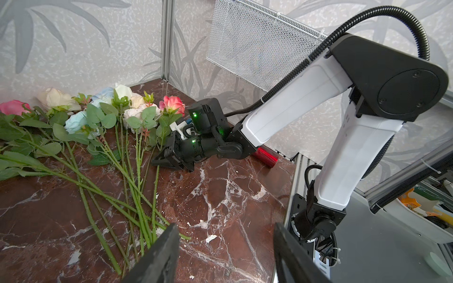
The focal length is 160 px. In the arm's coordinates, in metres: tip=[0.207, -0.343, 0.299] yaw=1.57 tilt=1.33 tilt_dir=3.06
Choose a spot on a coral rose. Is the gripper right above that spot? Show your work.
Coral rose: at (171, 104)
Going straight down, the gripper lands: below the image
Error right in the image ≈ -0.109 m
Error up in the image ≈ 0.397 m
Image right, in the arm's axes = (cos(yaw), sin(yaw)) = (cos(1.57), sin(1.57)) = (0.001, 1.000)
Image up, in the arm's axes = (-sin(yaw), cos(yaw)) = (-1.000, 0.001)
Move = error right · image right + error up · image up = -0.109 · (0.001, 1.000) + 0.397 · (-1.000, 0.001) = (-0.397, -0.109) m
New position = tip + move = (0.207, -0.343) + (-0.397, -0.109) = (-0.190, -0.452) m
Length of the move = √((-0.397)² + (-0.109)²) = 0.412 m
Lined up (within 0.02 m)? 0.412 ≥ 0.02, so no
